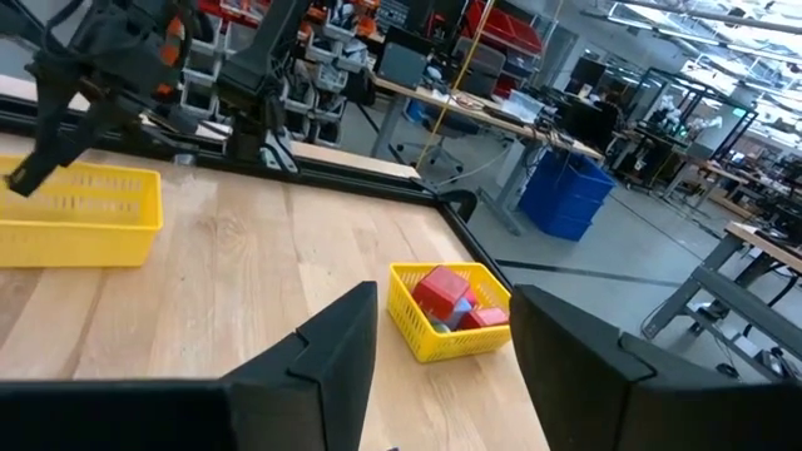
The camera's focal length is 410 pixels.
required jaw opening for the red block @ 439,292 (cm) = 4.3
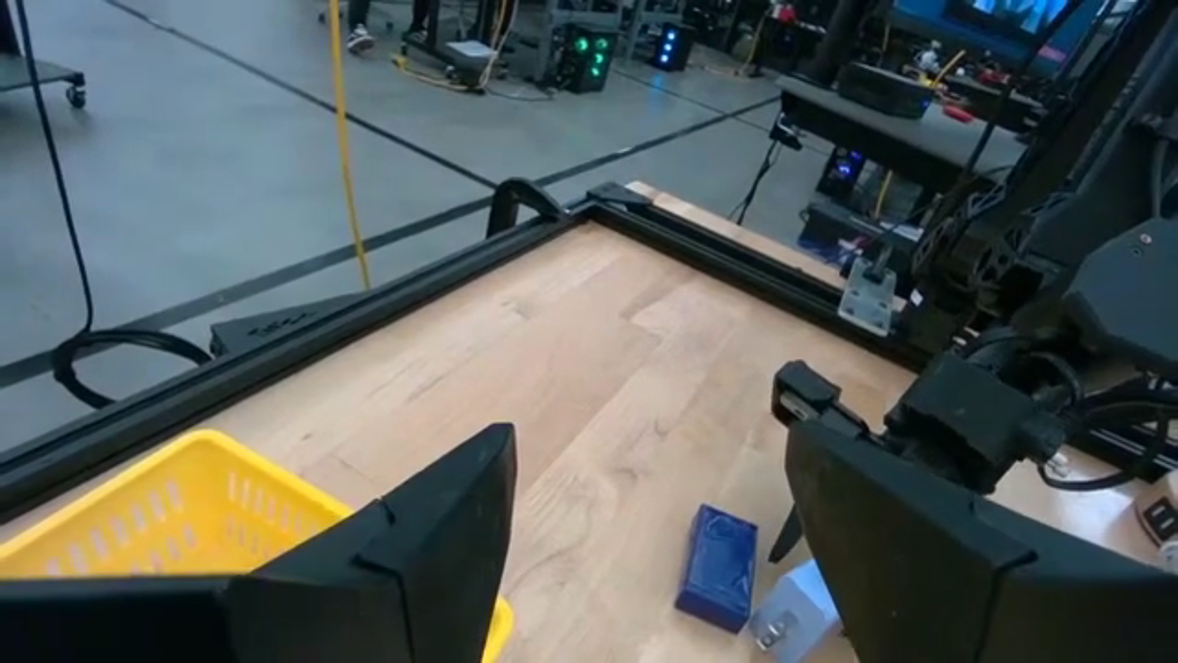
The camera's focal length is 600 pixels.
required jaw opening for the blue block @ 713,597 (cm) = 3.5
